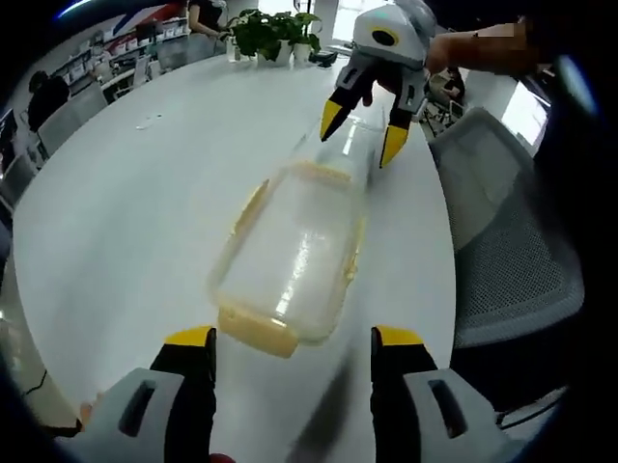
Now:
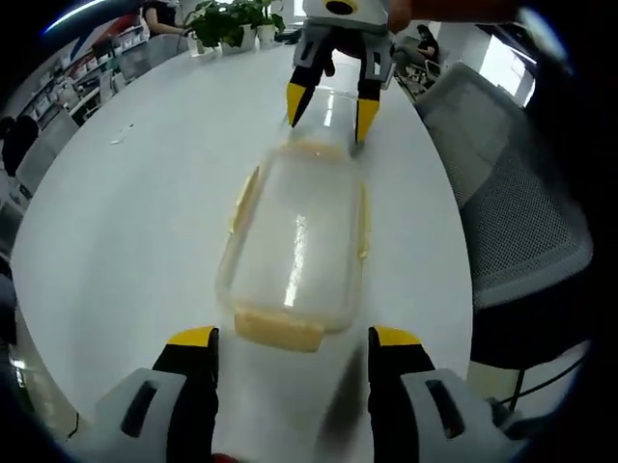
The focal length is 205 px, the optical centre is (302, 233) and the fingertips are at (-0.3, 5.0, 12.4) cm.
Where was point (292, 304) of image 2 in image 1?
[275, 309]
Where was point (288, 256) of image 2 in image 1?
[283, 266]
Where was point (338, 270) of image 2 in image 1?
[324, 286]
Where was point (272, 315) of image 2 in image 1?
[253, 316]
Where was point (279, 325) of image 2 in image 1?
[258, 327]
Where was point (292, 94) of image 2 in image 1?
[328, 111]
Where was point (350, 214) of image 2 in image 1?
[346, 237]
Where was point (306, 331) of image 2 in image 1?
[283, 336]
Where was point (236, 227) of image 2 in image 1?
[237, 230]
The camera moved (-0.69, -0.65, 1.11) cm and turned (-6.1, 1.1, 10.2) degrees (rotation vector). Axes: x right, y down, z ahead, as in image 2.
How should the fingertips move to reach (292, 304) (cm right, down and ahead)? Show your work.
Match in image 1: (275, 309)
Lens distortion: too large to triangulate
Estimated depth ≈ 14.7 cm
Right of the camera ≈ -0.7 cm
Down from the camera ≈ 5.3 cm
From the fingertips = (right, down, depth) - fingertips = (-0.7, 5.3, 14.7) - (-0.3, 5.0, 12.4) = (-0.4, 0.3, 2.3) cm
If I closed now, would that point be between the fingertips? no
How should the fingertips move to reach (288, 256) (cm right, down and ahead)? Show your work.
Match in image 1: (283, 266)
Lens distortion: small
With the camera's turn undone = (283, 266) rotated by (6.1, -1.1, -10.2) degrees = (283, 247)
Shift in y = 247 - 256 = -9 px, too small to triangulate
Estimated depth ≈ 16.5 cm
Right of the camera = (x - centre x) · depth / focal length = (288 - 302) · 16.5 / 205 = -1.1 cm
Down from the camera = (y - centre y) · depth / focal length = (256 - 233) · 16.5 / 205 = 1.9 cm
From the fingertips = (right, down, depth) - fingertips = (-1.1, 1.9, 16.5) - (-0.3, 5.0, 12.4) = (-0.8, -3.1, 4.1) cm
If I closed now, would that point be between the fingertips? no
